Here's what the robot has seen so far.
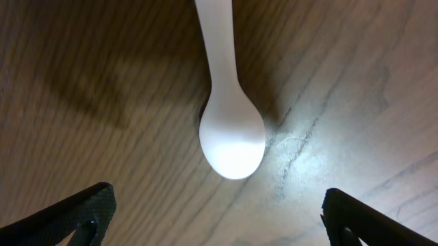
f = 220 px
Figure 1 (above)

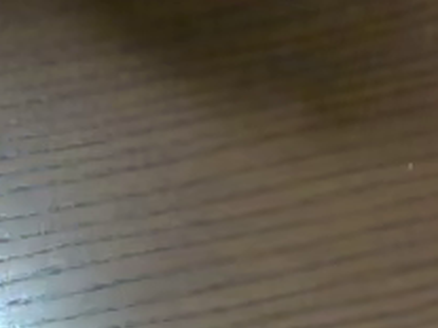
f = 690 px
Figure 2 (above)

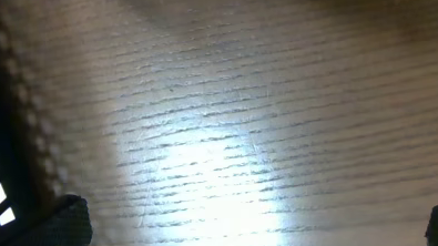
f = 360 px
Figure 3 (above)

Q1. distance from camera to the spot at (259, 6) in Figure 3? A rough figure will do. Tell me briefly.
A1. Somewhere near 147 mm.

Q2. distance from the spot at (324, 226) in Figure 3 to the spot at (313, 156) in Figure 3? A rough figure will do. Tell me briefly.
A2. The distance is about 39 mm.

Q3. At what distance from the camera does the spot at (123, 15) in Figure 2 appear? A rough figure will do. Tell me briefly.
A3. Its depth is about 152 mm.

